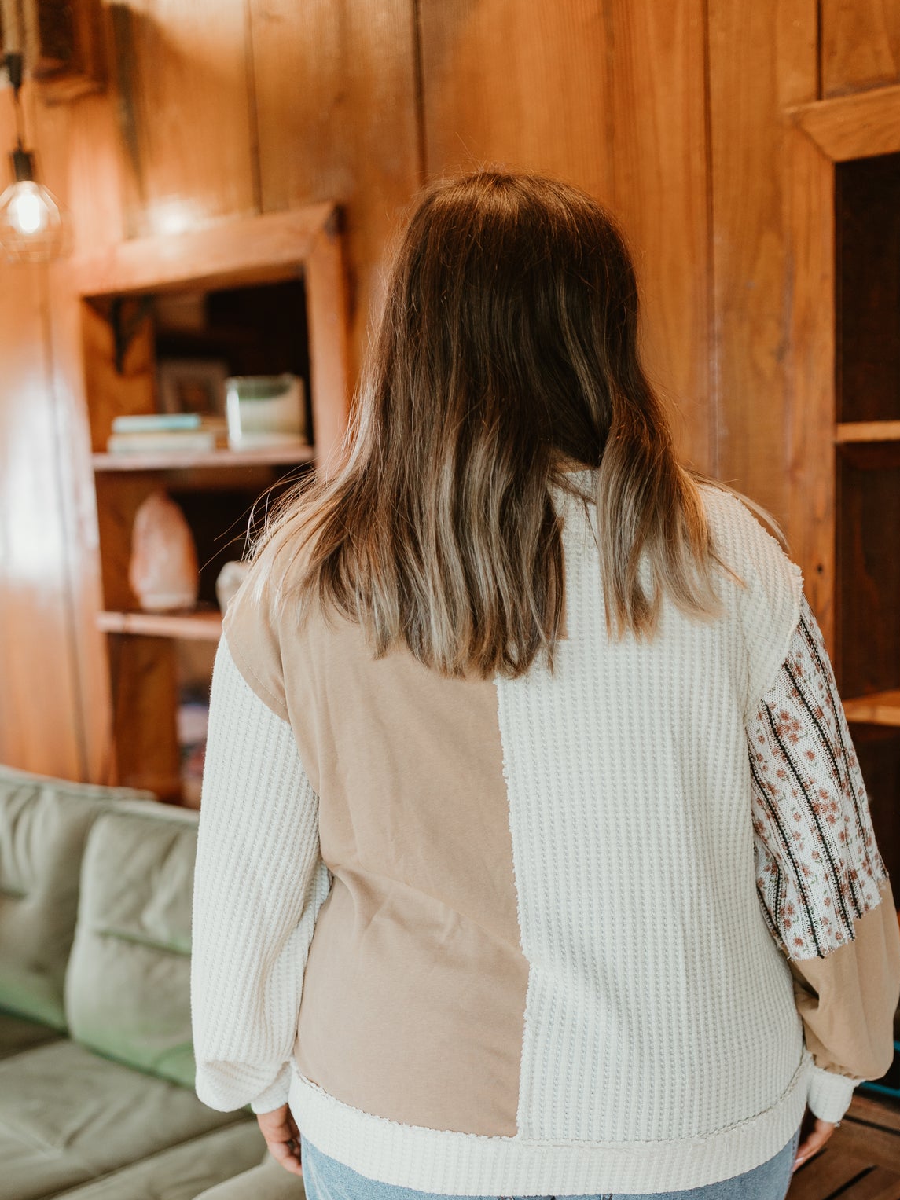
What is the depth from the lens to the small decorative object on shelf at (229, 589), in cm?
256.8
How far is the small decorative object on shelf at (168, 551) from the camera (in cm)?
278.9
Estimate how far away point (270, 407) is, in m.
2.496
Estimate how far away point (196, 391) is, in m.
3.379
